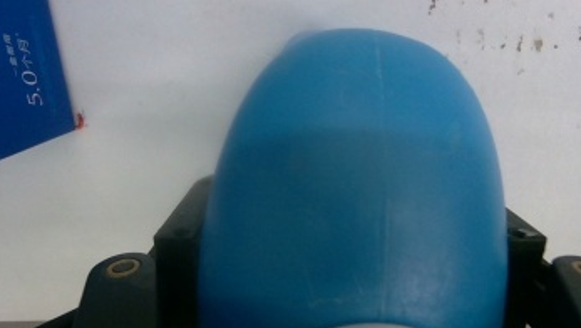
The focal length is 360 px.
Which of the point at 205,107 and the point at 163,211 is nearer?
the point at 205,107

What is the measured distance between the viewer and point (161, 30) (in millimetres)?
196

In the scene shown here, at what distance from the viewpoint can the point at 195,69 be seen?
203 millimetres

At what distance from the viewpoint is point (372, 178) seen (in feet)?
0.221

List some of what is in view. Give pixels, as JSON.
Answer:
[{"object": "blue plastic bottle", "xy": [354, 139]}]

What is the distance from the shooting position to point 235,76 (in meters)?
0.204

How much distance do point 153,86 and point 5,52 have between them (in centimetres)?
6.6

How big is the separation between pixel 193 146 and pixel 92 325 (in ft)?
0.549

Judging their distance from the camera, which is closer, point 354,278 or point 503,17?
point 354,278

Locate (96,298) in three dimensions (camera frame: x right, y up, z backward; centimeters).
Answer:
(-3.3, -2.3, -6.2)

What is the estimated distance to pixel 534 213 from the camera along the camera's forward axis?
230mm

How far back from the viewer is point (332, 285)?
0.199ft

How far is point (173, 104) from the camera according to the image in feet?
0.686

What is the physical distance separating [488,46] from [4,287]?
0.347 meters

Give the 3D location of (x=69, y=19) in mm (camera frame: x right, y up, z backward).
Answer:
(-117, 77, -194)

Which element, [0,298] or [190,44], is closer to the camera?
[190,44]

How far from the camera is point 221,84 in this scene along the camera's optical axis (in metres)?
0.205

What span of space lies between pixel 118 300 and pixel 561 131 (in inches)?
9.72
